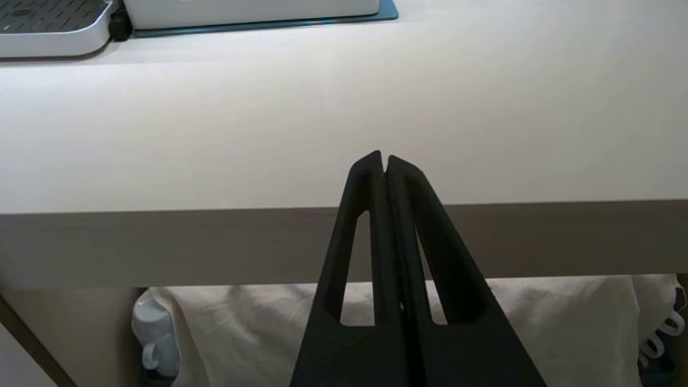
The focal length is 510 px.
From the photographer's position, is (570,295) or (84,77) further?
(570,295)

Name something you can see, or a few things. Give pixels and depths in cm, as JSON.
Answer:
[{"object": "table", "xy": [309, 109], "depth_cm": 44.7}]

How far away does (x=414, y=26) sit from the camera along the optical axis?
56.4cm

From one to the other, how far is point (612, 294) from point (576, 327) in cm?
6.3

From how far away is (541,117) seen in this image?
435mm

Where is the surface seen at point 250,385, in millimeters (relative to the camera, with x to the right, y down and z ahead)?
(-134, 274, 723)

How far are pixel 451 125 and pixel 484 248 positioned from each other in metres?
0.107

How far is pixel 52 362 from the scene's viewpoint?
52.3 cm

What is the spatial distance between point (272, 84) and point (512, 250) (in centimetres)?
26.1

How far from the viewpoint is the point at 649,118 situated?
0.433m

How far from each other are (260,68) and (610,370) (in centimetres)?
60.0

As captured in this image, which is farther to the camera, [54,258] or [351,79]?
[351,79]

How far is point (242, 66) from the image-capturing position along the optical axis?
503mm

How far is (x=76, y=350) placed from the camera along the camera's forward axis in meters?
0.566

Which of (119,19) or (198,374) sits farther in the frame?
(198,374)

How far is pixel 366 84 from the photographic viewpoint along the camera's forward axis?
0.476 m

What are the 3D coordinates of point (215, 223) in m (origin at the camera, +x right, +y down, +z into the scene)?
(-0.094, 0.022, 0.369)

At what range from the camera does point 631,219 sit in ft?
1.232
